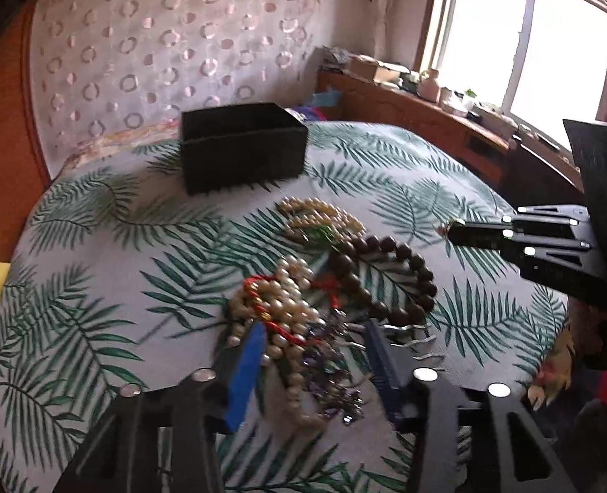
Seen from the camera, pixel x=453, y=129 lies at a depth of 1104 millimetres.
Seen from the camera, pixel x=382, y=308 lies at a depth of 155 millimetres.
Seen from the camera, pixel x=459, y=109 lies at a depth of 1151 millimetres.
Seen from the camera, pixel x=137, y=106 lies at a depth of 1466 millimetres.
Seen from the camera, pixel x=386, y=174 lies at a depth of 309 millimetres.
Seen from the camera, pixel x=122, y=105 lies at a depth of 1387 millimetres.
